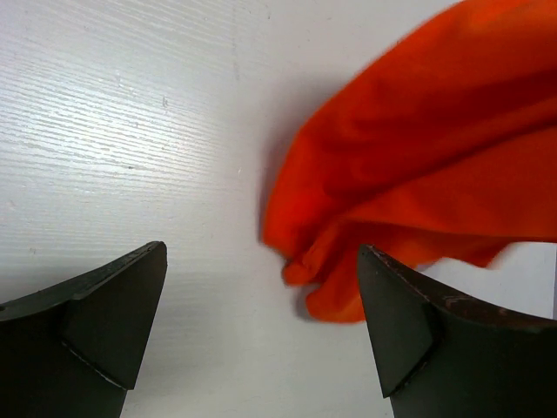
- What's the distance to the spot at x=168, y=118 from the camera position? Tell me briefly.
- I'd estimate 0.237 m.
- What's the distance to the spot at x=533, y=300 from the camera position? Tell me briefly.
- I'd estimate 0.601 m.
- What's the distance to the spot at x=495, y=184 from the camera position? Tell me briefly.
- I'd estimate 0.172 m.
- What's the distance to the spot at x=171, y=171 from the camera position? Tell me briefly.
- I'd estimate 0.240 m.
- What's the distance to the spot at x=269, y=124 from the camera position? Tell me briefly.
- I'd estimate 0.283 m.
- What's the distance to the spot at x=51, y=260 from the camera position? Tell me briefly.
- I'd estimate 0.201 m.
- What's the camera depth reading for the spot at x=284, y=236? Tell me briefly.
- Its depth is about 0.272 m.
